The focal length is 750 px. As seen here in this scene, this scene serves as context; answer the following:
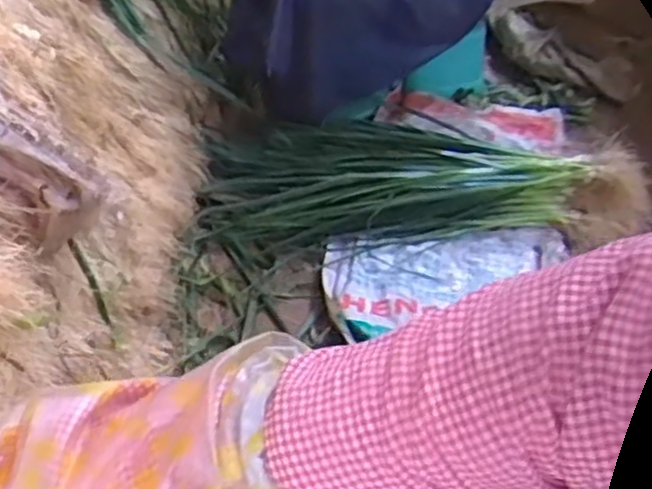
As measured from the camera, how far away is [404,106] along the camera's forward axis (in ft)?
5.538

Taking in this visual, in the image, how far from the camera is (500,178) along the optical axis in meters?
1.449

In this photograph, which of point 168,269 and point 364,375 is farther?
point 168,269

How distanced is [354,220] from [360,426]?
42.04 inches

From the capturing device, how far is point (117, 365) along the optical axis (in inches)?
40.74

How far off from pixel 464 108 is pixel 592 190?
0.391 m

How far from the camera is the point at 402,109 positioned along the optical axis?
66.00 inches

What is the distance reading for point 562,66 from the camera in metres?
1.937

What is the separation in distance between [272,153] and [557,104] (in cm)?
73.9

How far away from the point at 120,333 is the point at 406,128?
79.9 cm

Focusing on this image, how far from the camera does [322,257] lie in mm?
1338

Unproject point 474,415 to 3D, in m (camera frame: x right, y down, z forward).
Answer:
(0.058, 0.067, 0.293)

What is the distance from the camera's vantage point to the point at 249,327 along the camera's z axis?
1242 millimetres

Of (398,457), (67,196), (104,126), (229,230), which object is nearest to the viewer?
(398,457)

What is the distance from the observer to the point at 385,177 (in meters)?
1.425

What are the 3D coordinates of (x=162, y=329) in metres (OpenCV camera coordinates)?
(-0.262, 0.136, 1.191)

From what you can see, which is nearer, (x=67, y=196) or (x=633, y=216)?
(x=67, y=196)

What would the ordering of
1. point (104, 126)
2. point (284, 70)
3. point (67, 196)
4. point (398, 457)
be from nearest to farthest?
point (398, 457) < point (67, 196) < point (104, 126) < point (284, 70)

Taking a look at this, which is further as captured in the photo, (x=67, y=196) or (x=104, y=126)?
(x=104, y=126)

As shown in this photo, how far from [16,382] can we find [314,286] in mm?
695

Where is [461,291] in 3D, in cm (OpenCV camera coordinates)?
(24.1, 8.4, 132.7)

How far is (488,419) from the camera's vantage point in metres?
0.291

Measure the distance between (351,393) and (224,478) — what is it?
0.232 feet
